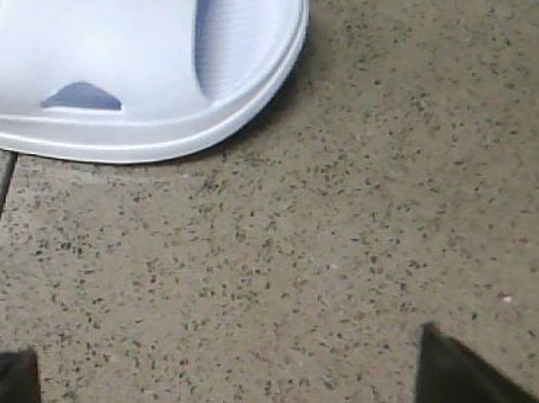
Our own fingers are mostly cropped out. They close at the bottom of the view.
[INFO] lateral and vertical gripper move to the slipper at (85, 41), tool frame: left 5.3 centimeters, up 3.2 centimeters
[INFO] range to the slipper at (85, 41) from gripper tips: 19.4 centimeters
